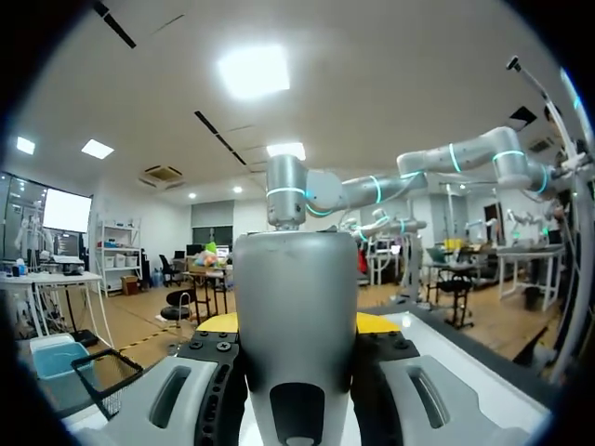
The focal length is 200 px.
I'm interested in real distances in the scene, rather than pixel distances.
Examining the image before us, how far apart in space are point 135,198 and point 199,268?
358.3 centimetres

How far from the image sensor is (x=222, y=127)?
226.0 centimetres

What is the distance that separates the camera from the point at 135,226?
138.86 inches

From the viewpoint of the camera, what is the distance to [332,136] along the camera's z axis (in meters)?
2.70

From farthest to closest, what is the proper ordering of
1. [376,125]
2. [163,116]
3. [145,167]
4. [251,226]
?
1. [251,226]
2. [145,167]
3. [376,125]
4. [163,116]

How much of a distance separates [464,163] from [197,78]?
219.6cm

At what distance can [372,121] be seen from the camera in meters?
2.26

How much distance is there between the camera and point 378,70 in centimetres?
134.3

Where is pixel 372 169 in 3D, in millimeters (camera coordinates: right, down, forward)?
(1494, -1286, 3864)

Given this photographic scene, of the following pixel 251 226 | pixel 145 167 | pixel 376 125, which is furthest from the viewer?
pixel 251 226

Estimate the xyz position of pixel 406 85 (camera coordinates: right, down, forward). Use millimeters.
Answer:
(1132, -1570, 1467)

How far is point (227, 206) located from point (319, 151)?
324.4 centimetres

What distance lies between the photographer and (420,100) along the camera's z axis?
65.49 inches

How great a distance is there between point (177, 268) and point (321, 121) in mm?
5096

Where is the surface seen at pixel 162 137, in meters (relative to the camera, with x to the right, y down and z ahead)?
(-2.061, -1.358, 2.123)

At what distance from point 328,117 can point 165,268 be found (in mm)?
5028

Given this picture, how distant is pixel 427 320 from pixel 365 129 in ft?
8.90

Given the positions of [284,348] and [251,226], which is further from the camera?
[251,226]

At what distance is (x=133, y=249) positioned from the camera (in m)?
3.31

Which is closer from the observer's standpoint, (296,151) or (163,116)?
(163,116)

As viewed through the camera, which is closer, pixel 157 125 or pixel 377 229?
pixel 377 229

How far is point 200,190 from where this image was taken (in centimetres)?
446.8

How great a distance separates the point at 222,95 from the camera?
1650 millimetres
